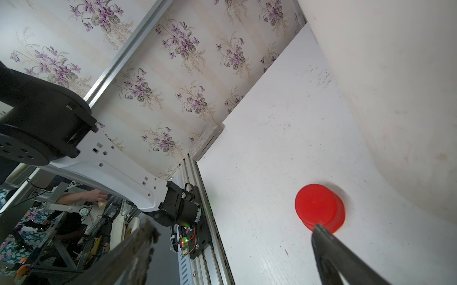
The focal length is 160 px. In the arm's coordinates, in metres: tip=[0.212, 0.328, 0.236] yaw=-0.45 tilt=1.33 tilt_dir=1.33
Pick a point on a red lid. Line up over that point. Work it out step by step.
Red lid: at (319, 206)
Where the gripper would land: (338, 280)
Offset right in the image ≈ 0.016 m (measured parallel to the ground, though from here the point appears left of the landing spot)
Offset up in the image ≈ 0.082 m
Image right, in the arm's axes = (cos(yaw), sin(yaw)) = (cos(-0.45), sin(-0.45)) = (0.900, -0.435)
Image up, in the arm's axes = (-sin(yaw), cos(yaw)) = (0.435, 0.900)
Move = offset right * image right + offset up * image up = 0.016 * (0.900, -0.435) + 0.082 * (0.435, 0.900) = (0.050, 0.067) m
Goal = tip + move = (0.212, 0.328) + (0.050, 0.067) = (0.262, 0.395) m
Length of the move = sqrt(0.050^2 + 0.067^2) = 0.084 m
Lined up to begin with (within 0.02 m)? 0.084 >= 0.02, so no
